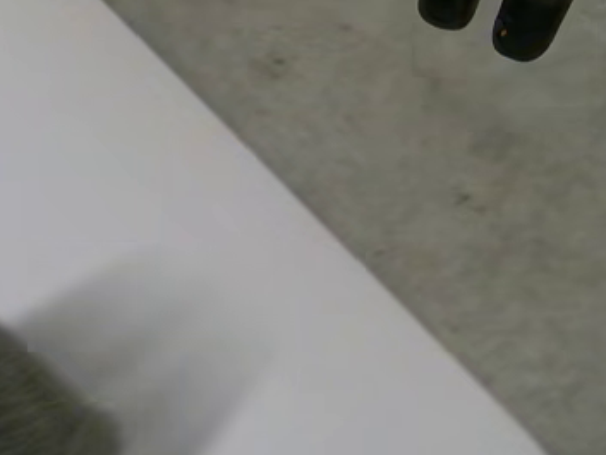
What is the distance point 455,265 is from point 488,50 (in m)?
0.185

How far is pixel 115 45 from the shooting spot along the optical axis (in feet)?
1.867

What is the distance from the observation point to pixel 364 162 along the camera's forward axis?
611 mm

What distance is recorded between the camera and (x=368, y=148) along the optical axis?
60.7 centimetres

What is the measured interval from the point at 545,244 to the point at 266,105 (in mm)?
270

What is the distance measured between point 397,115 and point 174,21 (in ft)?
0.742

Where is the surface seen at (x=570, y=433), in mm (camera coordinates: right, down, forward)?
(235, 182, 623)

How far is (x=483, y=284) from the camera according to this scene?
2.001ft

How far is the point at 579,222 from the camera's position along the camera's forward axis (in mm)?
577

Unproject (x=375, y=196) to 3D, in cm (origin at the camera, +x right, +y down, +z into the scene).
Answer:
(6.3, -2.8, 61.6)

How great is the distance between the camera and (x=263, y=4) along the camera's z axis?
59.9 centimetres

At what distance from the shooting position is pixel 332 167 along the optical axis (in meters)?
0.619

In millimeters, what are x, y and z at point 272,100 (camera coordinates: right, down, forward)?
(-29, -117, 618)

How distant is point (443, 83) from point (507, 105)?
0.178ft

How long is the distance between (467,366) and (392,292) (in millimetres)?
94

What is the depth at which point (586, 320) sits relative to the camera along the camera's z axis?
1.952 ft

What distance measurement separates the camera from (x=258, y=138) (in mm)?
630

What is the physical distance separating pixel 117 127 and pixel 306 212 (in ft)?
0.690
